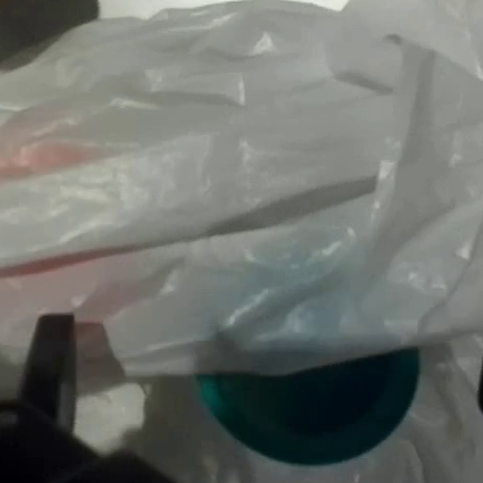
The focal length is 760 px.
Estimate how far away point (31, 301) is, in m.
0.162
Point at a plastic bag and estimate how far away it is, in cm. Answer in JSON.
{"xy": [280, 173], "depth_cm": 15.1}
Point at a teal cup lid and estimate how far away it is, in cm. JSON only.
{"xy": [317, 416], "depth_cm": 17.6}
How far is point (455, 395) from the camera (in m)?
0.214
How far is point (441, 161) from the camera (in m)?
0.152
